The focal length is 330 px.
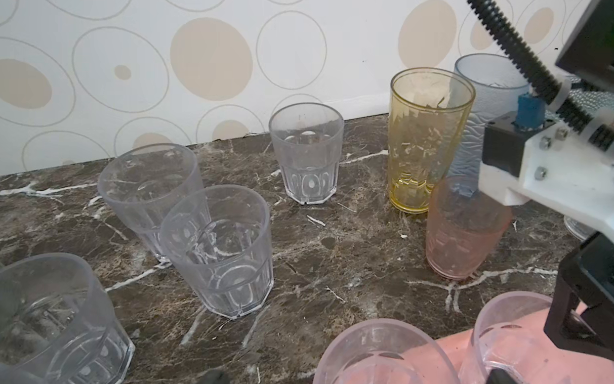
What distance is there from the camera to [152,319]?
12.98 inches

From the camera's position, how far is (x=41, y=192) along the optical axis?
46.7 centimetres

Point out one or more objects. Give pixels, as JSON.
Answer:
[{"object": "blue-grey glass", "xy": [484, 110]}, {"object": "pink glass", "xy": [466, 234]}, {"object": "amber glass", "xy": [428, 141]}]

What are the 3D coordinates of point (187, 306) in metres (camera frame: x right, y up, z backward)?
(-0.110, -0.103, -0.336)

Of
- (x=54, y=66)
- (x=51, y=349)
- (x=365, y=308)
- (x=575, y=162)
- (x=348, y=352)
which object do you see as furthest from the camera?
(x=54, y=66)

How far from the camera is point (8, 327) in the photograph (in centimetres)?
27.8

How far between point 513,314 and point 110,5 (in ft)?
1.697

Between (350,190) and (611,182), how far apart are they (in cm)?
29.9

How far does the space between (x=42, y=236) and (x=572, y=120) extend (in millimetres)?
500

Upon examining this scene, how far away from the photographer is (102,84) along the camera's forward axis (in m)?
0.483

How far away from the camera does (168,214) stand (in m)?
0.295

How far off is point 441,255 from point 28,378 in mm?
312

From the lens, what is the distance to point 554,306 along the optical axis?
18.3 centimetres

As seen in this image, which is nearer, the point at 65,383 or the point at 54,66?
the point at 65,383

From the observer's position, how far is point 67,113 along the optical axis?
0.495 metres

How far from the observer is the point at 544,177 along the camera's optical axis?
0.547 ft

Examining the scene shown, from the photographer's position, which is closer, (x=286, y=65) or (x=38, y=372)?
(x=38, y=372)

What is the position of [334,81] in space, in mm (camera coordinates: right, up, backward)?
(48, 168, -545)
